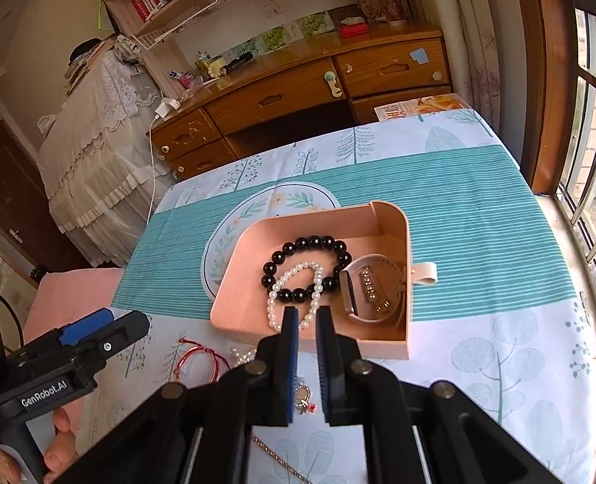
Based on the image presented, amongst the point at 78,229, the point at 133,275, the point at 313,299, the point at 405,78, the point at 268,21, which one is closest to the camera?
the point at 313,299

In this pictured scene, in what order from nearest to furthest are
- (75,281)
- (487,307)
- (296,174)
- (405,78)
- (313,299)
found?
(487,307) < (313,299) < (296,174) < (405,78) < (75,281)

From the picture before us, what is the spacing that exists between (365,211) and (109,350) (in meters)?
0.24

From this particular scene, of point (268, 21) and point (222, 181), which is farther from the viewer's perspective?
point (268, 21)

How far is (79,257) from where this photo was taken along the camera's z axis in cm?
199.5

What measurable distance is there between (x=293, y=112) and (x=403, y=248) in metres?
0.75

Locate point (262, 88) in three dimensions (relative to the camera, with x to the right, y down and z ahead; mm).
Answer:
(-119, -505, 785)

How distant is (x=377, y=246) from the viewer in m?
0.27

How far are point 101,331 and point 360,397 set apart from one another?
0.498 feet

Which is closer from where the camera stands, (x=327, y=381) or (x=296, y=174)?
(x=327, y=381)

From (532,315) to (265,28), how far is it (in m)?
1.44

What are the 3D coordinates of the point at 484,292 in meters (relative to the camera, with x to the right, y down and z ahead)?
(0.161, 0.044, 0.191)

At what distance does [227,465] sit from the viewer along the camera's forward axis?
4.3 centimetres

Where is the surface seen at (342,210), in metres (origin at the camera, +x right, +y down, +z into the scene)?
(0.043, -0.031, 0.257)

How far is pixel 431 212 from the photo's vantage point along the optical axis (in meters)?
0.27

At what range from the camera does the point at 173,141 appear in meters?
1.00

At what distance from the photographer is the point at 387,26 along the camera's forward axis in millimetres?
673

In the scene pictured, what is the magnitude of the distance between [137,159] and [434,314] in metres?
1.30

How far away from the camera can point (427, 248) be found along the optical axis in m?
0.24

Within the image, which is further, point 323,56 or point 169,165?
point 169,165

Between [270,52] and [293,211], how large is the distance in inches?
42.82

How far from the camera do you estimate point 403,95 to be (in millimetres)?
708

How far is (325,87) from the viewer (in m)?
0.75
